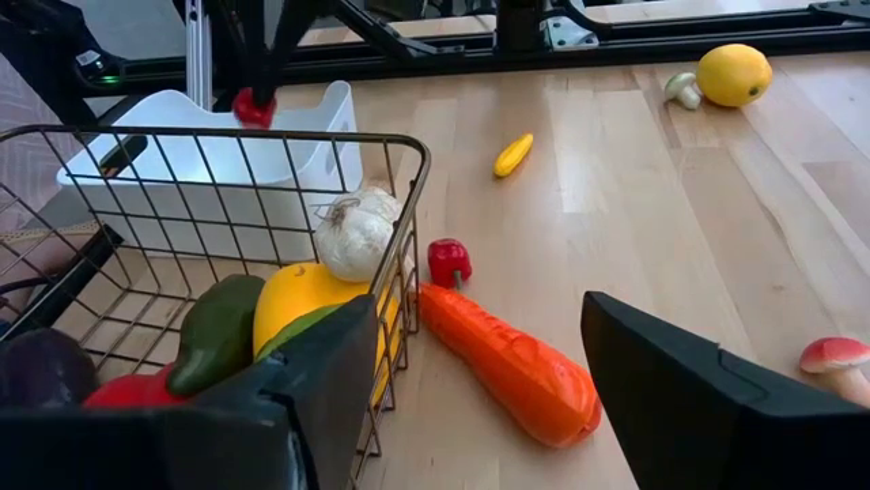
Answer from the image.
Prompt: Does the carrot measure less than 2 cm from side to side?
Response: nope

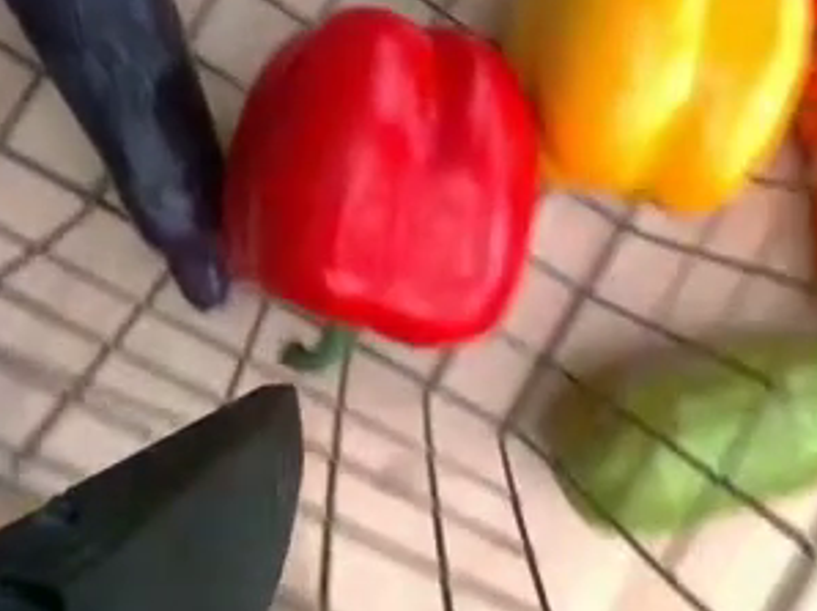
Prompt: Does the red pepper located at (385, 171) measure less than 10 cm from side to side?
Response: yep

